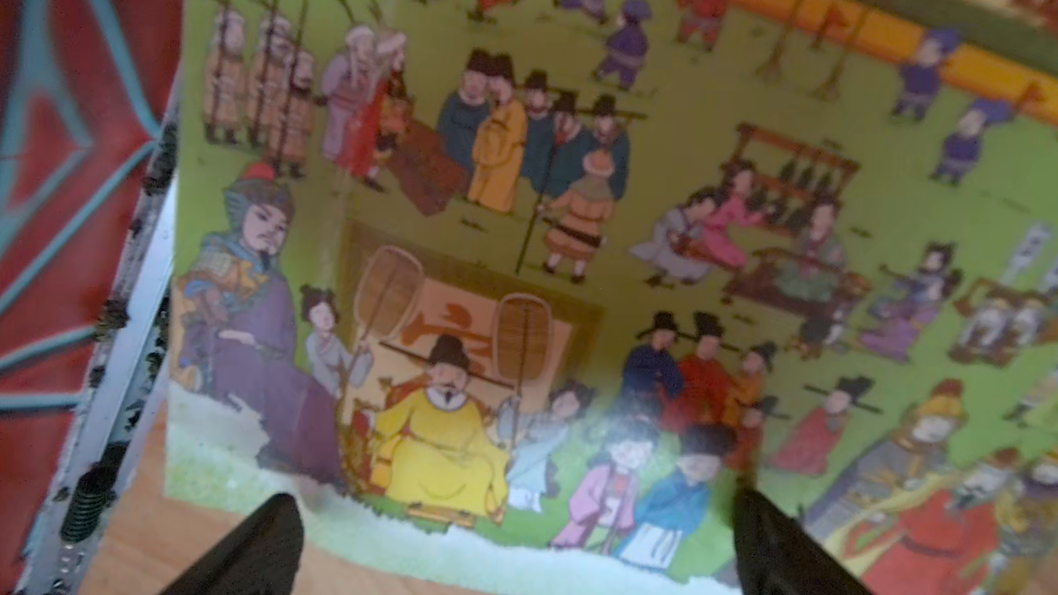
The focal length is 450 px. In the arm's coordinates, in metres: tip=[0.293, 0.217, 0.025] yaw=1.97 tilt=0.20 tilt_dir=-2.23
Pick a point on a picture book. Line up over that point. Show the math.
Picture book: pixel (554, 189)
Where the gripper would land: (510, 504)
Offset right in the picture ≈ 0.008 m
Offset up in the picture ≈ 0.065 m
Picture right, in the arm's axes = (cos(yaw), sin(yaw)) = (cos(1.97), sin(1.97)) = (-0.389, 0.921)
Picture up, in the arm's axes = (-sin(yaw), cos(yaw)) = (-0.921, -0.389)
Move = offset right · picture right + offset up · picture up = 0.008 · (-0.389, 0.921) + 0.065 · (-0.921, -0.389) = (-0.063, -0.018) m
New position = tip + move = (0.293, 0.217) + (-0.063, -0.018) = (0.230, 0.199) m
Length of the move = √((-0.063)² + (-0.018)²) = 0.066 m
Lined up already (within 0.02 m)? 0.066 ≥ 0.02, so no
